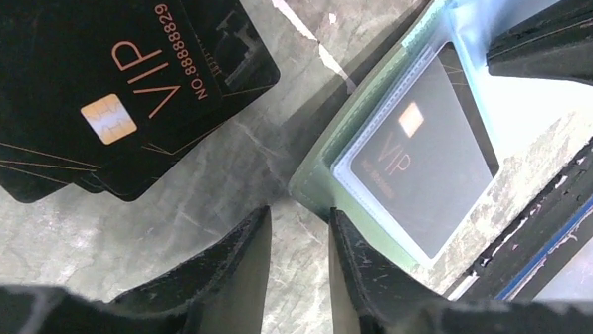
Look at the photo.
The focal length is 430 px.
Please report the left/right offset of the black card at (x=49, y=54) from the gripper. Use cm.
Looks like 4.9 cm to the left.
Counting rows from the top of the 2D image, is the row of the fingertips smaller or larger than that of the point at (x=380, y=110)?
The row number is larger for the fingertips.
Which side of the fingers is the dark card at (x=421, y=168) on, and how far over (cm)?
4.6 cm to the right to line up with the dark card at (x=421, y=168).
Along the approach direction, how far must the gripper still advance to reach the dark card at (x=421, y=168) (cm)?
2.2 cm more.
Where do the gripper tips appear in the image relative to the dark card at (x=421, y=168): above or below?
The gripper tips appear below the dark card at (x=421, y=168) in the image.
